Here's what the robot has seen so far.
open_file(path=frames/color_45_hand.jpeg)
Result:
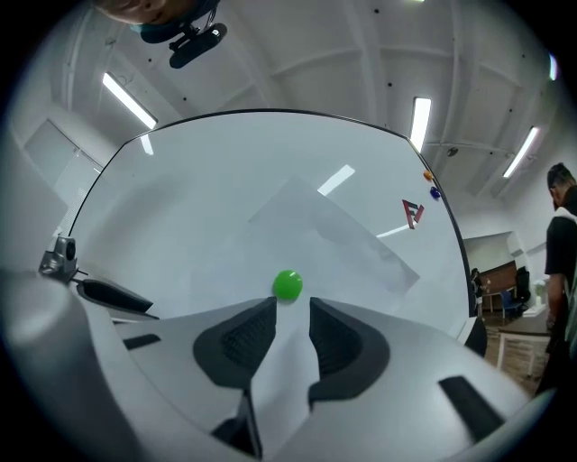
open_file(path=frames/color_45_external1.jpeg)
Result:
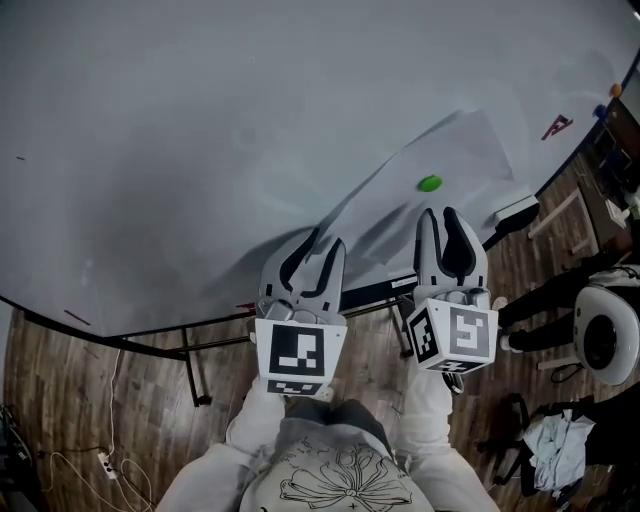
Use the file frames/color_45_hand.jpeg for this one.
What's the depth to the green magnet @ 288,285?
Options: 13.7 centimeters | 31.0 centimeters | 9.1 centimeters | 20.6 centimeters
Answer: 13.7 centimeters
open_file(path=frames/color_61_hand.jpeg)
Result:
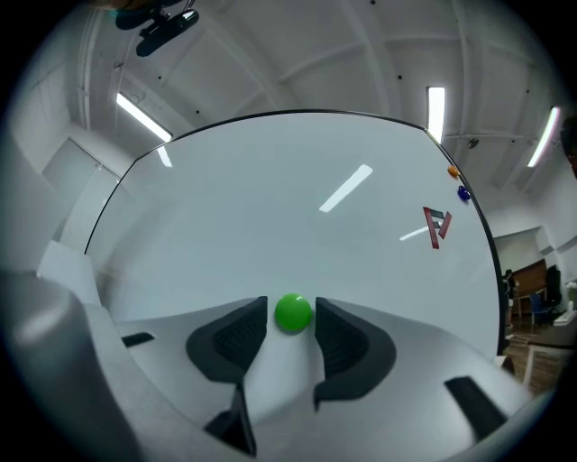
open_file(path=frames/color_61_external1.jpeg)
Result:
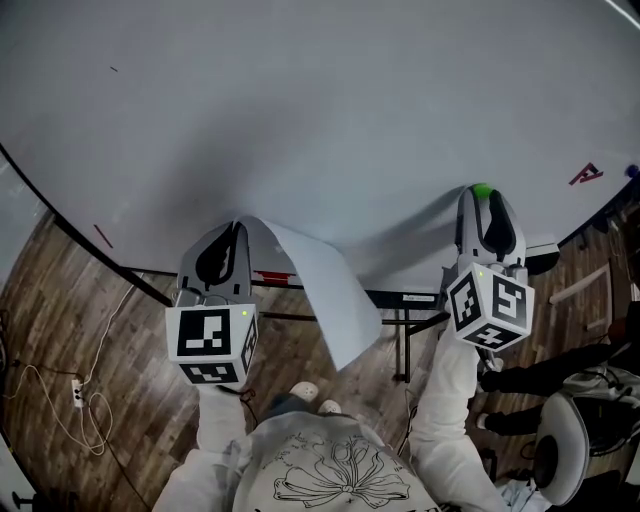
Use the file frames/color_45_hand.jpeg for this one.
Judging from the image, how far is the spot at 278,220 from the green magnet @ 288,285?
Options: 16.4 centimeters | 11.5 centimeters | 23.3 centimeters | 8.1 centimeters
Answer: 8.1 centimeters
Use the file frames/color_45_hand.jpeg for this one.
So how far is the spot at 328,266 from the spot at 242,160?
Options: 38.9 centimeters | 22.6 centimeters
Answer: 22.6 centimeters
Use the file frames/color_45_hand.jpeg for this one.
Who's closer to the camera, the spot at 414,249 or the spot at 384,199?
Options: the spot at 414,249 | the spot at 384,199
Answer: the spot at 414,249
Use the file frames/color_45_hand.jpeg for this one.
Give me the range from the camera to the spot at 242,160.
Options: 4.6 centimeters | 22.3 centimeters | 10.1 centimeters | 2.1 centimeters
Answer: 22.3 centimeters
